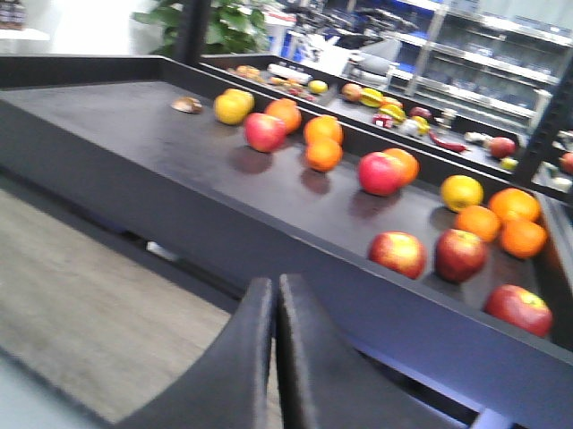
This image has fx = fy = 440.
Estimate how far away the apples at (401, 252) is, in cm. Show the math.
True size ≈ 7.4 cm
Edges: (373, 240), (425, 263)
Size in pixels = √((425 - 373)² + (263 - 240)²) = 57 px
Depth = focal length · true size / size in pixels = 440 · 7.4 / 57 = 57.1 cm
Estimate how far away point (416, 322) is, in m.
0.52
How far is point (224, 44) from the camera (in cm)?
270.2
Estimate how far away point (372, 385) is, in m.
0.07
